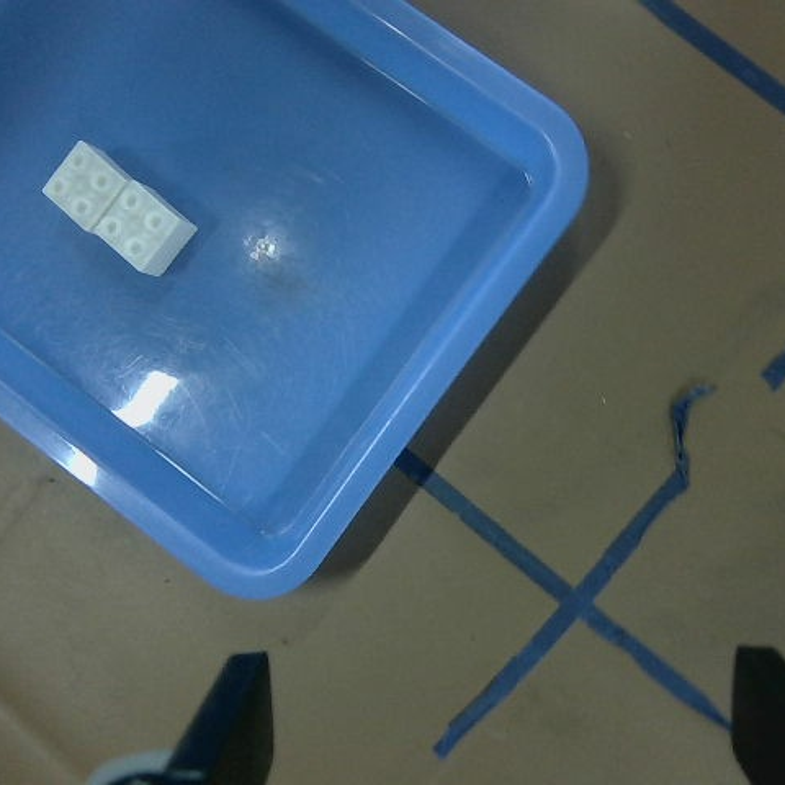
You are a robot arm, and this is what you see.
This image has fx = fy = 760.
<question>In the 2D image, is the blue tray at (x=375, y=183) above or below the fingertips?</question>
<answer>above</answer>
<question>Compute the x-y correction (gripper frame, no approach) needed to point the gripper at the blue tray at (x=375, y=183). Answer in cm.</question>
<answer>left 4.5 cm, then up 13.5 cm</answer>
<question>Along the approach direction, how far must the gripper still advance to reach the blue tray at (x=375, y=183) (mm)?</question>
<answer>about 223 mm</answer>
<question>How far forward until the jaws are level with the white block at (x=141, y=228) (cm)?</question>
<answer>about 21.8 cm</answer>
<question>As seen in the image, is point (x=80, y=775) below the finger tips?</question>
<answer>yes</answer>
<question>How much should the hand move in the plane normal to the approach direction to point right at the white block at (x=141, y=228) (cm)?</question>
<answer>left 15.6 cm, then up 11.3 cm</answer>
